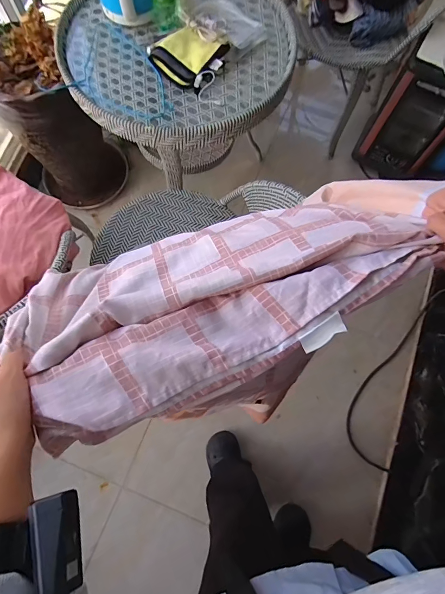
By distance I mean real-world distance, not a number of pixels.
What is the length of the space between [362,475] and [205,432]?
515mm

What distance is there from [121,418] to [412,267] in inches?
12.74

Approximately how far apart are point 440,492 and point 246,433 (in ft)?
1.931

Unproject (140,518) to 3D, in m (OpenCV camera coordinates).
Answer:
(-0.250, 0.672, 1.060)

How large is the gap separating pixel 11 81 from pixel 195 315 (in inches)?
39.22

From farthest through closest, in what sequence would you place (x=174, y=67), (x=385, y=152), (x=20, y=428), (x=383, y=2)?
(x=385, y=152) > (x=383, y=2) > (x=174, y=67) > (x=20, y=428)

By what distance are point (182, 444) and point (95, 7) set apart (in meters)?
1.268

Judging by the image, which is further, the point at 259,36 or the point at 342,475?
the point at 342,475

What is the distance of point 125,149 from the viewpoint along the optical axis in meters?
1.438

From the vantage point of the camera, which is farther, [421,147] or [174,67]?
[421,147]

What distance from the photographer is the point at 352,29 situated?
3.539 ft

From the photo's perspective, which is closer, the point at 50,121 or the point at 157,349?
the point at 157,349

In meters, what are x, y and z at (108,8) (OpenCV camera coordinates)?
(-0.280, -0.706, 0.856)

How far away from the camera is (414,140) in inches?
48.17

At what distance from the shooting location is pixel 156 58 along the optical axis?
32.61 inches

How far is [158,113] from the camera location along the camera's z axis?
0.809 meters

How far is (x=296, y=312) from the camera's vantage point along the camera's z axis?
360 millimetres

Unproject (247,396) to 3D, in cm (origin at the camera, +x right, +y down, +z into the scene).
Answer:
(3.7, 14.5, 51.2)

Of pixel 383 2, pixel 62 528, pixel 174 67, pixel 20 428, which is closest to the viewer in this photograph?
pixel 62 528

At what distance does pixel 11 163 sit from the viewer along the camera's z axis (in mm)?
1253

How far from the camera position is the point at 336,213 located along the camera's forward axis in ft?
1.478

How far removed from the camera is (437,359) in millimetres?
1170

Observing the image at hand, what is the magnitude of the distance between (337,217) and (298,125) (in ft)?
5.027
